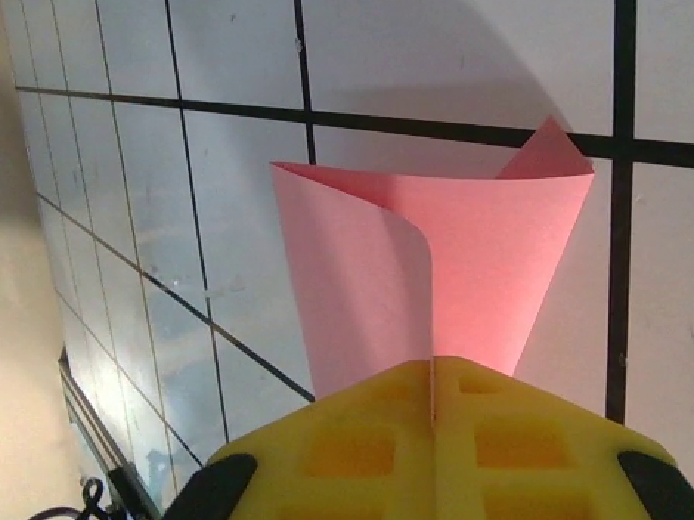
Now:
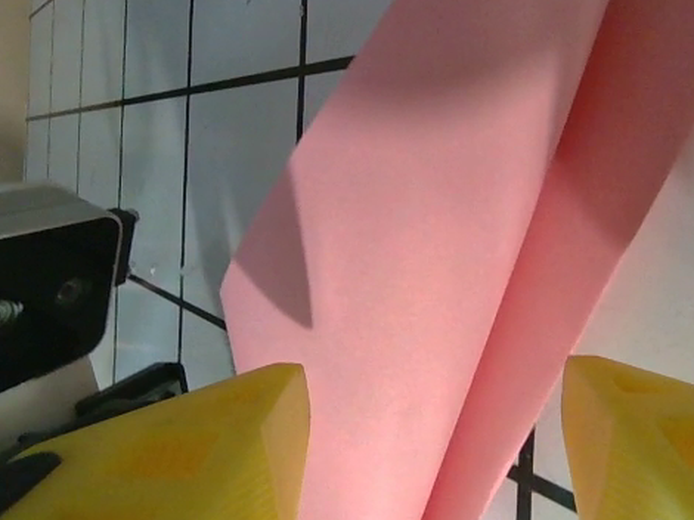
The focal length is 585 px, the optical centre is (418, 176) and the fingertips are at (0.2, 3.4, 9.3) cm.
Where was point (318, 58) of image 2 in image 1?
[323, 108]
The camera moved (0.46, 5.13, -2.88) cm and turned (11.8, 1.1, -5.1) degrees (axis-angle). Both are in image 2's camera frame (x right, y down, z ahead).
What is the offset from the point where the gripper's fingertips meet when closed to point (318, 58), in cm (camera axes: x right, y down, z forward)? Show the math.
In image 1: (323, 108)
Lens distortion: small
With the camera's turn undone = (323, 108) rotated by (-11.8, -1.1, 5.1) degrees = (313, 220)
Shift in y = 220 − 58 = 162 px
Pixels from centre = 220 − 176 = 44 px
Depth = (focal length × move down − pixels from centre × move ahead) ÷ shift = (585 × 5.13 − 44 × (-2.88)) ÷ 162 = (3001.05 − (-126.72)) ÷ 162 = 3127.77 ÷ 162 = 19.3 cm
Right of the camera = (x − centre x) × depth ÷ focal length = (318 − 418) × 19.3 ÷ 585 = -3.3 cm
Down from the camera = (y − centre y) × depth ÷ focal length = (58 − 176) × 19.3 ÷ 585 = -3.9 cm
From the fingertips = (right, down, depth) − fingertips = (-3.3, -3.9, 19.3) − (0.2, 3.4, 9.3) = (-3.5, -7.3, 10.0) cm
Would the fingertips close on that exact spot? no
